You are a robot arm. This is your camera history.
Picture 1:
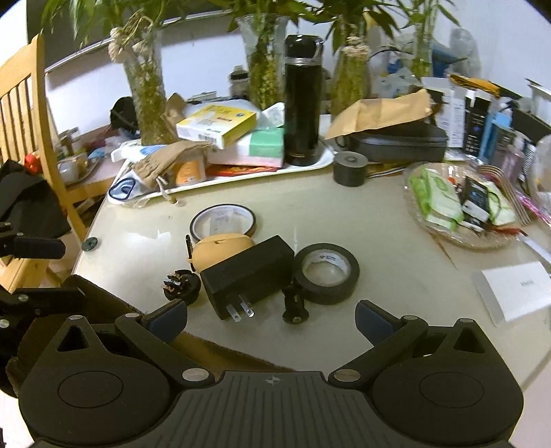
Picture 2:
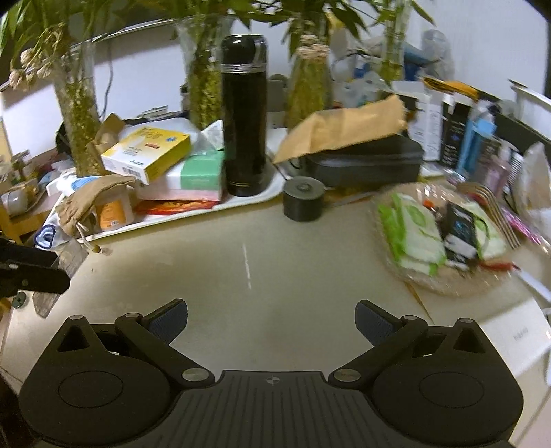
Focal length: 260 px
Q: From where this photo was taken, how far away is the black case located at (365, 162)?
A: 13.6 inches
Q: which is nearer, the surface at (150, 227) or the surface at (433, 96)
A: the surface at (150, 227)
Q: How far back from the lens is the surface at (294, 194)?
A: 13.3 inches
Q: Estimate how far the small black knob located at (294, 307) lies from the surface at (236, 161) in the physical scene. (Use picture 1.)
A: 11.5 inches
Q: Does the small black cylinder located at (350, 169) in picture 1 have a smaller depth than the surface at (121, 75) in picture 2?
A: yes
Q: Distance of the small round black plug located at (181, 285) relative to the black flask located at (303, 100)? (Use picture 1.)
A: 13.3 inches
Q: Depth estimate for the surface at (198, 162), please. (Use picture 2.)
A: 14.0 inches
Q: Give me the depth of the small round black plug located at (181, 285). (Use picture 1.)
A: 10.0 inches
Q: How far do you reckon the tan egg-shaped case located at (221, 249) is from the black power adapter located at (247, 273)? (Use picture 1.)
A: 2.0 inches
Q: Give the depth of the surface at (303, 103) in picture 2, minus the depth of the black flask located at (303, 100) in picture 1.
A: 4.5 inches
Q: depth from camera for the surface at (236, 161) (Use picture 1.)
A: 17.0 inches
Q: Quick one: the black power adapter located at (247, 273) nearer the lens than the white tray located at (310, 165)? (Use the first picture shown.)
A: yes
